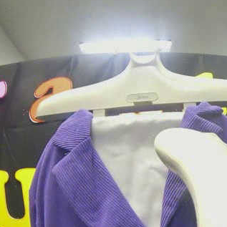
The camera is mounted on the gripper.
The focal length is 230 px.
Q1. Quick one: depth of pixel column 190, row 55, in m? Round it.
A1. 1.10 meters

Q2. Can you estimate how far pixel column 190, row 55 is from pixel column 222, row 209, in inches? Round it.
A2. 44 inches

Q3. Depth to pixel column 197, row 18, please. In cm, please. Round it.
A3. 210 centimeters

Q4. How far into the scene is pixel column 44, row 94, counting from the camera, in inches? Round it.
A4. 41 inches

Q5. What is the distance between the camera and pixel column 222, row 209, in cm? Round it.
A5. 11 centimeters

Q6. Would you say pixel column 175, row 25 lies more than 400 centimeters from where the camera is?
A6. no

